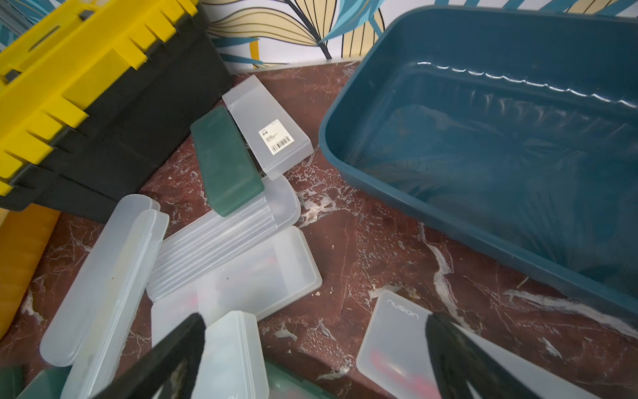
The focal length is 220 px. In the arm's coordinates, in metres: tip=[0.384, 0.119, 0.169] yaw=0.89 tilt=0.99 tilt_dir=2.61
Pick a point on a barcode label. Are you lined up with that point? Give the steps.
Barcode label: at (267, 127)
Spot straight below the gripper: (349, 328)
Error right in the picture ≈ -0.092 m
Error up in the picture ≈ 0.232 m
Picture right, in the arm's axes = (cos(yaw), sin(yaw)) = (cos(0.89), sin(0.89)) = (0.629, 0.777)
Picture up, in the arm's axes = (-sin(yaw), cos(yaw)) = (-0.777, 0.629)
Move = error right × picture right + error up × picture up = -0.092 × (0.629, 0.777) + 0.232 × (-0.777, 0.629) = (-0.238, 0.074) m
Target = tip + move = (0.384, 0.119) + (-0.238, 0.074) = (0.146, 0.193) m
Length of the move = √((-0.238)² + 0.074²) = 0.249 m
Lined up (within 0.02 m)? 0.249 ≥ 0.02, so no
